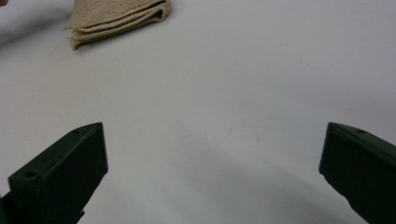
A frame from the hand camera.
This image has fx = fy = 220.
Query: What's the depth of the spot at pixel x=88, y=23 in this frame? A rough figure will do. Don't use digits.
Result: two hundred fifty-seven millimetres
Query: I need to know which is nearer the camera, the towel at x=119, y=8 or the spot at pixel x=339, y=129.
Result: the spot at pixel x=339, y=129
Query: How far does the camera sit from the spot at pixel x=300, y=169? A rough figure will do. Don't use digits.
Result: one hundred twenty-seven millimetres
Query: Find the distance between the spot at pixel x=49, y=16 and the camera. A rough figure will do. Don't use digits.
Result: three hundred forty-seven millimetres
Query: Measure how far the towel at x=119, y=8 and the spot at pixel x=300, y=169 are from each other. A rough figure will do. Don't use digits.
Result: two hundred sixty-three millimetres
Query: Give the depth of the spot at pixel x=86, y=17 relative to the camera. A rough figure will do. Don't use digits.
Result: two hundred sixty-eight millimetres
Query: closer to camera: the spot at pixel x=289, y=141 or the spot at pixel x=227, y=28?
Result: the spot at pixel x=289, y=141
